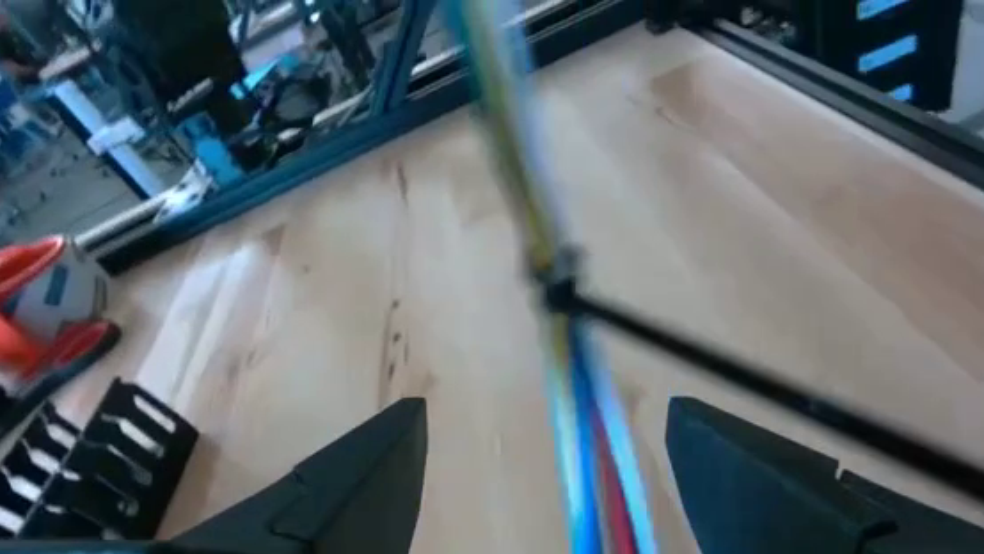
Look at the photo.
Prompt: Find the gripper displacement, left-right and up-down in the camera view, that aligns it with the thin black strip near <871, 432>. Give it in mm. A rough figure will do. Say it as you would aloud.
Response: Right ninety millimetres; down twenty-five millimetres.

Prompt: In this picture, how far from the camera is the thin black strip near <871, 432>? Give it in mm. A rough figure will do. Say it as you would aloud.
Response: One hundred fifty-four millimetres.

